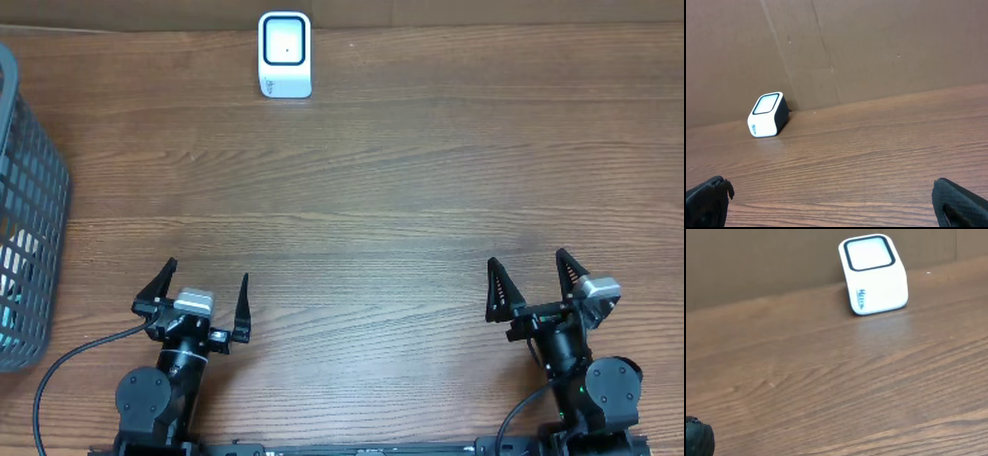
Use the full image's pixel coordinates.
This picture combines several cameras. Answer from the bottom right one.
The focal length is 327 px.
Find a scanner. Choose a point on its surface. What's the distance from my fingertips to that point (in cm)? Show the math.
Where the fingertips would meet: pixel (858, 437), depth ≈ 9.5 cm
Scanner: pixel (873, 274), depth ≈ 48.7 cm
Ahead = object depth − fingertip depth = 48.7 − 9.5 = 39.2 cm
Right of the fingertips ≈ 1.8 cm
Down from the fingertips ≈ -10.4 cm
Straight-line distance = √(ahead² + right² + down²) = √(39.2² + 1.8² + (-10.4)²) = 40.6 cm
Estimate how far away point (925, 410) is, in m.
0.326
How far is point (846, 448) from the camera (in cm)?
30.0
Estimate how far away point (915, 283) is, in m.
0.581
